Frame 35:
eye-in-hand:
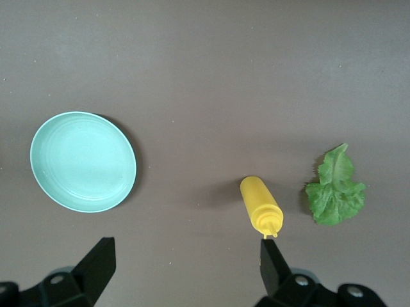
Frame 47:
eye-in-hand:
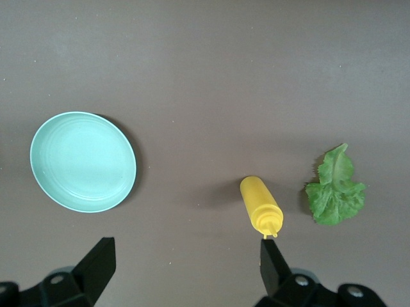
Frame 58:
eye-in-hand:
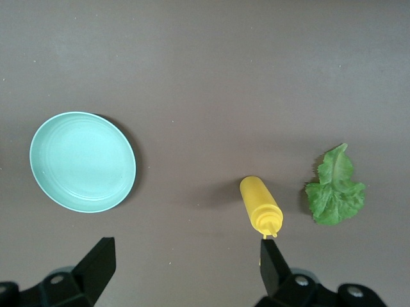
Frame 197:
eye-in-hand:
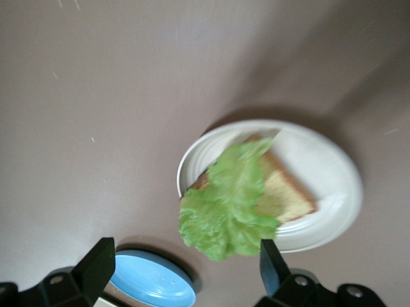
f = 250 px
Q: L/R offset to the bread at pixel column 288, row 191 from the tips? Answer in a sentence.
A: With respect to the gripper tips, the lateral displacement of the bread at pixel column 288, row 191 is 9.9 cm to the right.
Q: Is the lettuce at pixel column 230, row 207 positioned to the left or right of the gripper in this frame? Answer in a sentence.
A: To bring the tool in line with the lettuce at pixel column 230, row 207, nudge it right.
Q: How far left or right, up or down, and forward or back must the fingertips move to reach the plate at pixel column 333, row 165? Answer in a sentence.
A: The hand-frame displacement from the fingertips to the plate at pixel column 333, row 165 is 13.9 cm to the right, 3.8 cm up and 8.7 cm forward.
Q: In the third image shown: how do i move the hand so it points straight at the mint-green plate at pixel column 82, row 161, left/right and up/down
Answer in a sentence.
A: To aim the arm at the mint-green plate at pixel column 82, row 161, jog it 22.9 cm to the left and 0.9 cm up.
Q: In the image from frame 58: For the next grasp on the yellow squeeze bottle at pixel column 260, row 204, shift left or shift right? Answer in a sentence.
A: For alignment with the yellow squeeze bottle at pixel column 260, row 204, the direction of travel is right.
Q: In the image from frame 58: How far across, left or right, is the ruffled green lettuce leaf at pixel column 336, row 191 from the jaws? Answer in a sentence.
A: Lining my fingers up with the ruffled green lettuce leaf at pixel column 336, row 191 takes a sideways move of 26.9 cm to the right.
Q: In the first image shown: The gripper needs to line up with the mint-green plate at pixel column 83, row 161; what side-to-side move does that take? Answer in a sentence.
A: The lateral offset of the mint-green plate at pixel column 83, row 161 from the gripper fingertips is 22.6 cm to the left.
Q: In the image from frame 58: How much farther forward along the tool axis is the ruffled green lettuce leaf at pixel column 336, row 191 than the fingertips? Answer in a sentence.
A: Along where the gripper points, the separation between its tips and the ruffled green lettuce leaf at pixel column 336, row 191 is 31.6 cm.
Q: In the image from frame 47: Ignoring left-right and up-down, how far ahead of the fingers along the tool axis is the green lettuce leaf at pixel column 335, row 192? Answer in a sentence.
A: The axial distance from the jaws to the green lettuce leaf at pixel column 335, row 192 is 31.6 cm.
